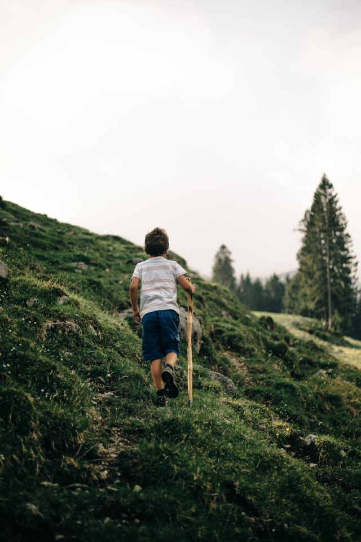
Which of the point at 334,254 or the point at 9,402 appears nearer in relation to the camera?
the point at 9,402

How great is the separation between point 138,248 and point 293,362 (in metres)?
10.8

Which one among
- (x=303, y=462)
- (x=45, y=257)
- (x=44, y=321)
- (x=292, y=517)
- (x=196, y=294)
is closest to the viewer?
(x=292, y=517)

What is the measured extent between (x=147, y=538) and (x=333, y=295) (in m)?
40.0

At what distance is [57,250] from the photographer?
40.1ft

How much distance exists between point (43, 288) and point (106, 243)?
1102 cm

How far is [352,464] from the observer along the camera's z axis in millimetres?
5438

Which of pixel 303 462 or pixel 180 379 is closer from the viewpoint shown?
pixel 303 462

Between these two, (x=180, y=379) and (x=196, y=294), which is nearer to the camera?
(x=180, y=379)

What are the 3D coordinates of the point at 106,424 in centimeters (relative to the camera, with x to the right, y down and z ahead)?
(-107, 223, 443)

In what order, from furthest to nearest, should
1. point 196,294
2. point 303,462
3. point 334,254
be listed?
point 334,254
point 196,294
point 303,462

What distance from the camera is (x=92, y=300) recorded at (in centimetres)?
906

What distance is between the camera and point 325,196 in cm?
3862

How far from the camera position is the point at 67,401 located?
433 centimetres

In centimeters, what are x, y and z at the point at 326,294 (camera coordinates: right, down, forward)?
(1831, 300, 3797)

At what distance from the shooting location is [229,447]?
4.39 m

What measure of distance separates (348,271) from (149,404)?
40.3m

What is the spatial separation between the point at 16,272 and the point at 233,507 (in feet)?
21.9

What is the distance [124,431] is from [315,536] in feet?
8.56

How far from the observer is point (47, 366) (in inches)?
183

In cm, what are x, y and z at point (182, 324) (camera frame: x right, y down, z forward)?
(6, 161, 914)

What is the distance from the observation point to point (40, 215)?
57.6 ft

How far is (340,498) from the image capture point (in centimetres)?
440
